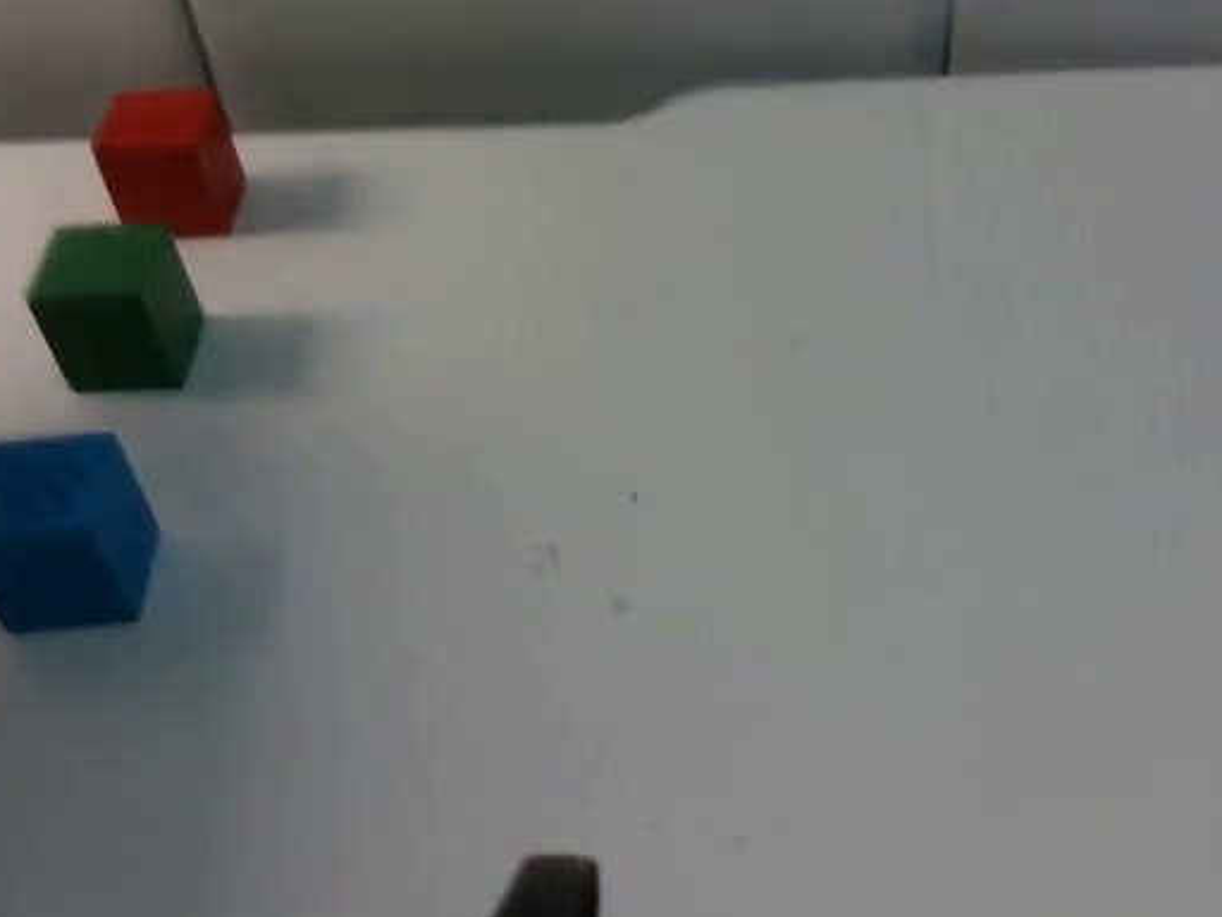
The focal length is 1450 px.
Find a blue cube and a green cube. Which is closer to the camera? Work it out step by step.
Blue cube: pixel (58, 531), depth ≈ 51.2 cm
Green cube: pixel (115, 304), depth ≈ 60.5 cm
Comparison: 51.2 < 60.5
Closer: blue cube
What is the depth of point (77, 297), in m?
0.603
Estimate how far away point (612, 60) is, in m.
0.798
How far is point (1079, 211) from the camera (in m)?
0.679
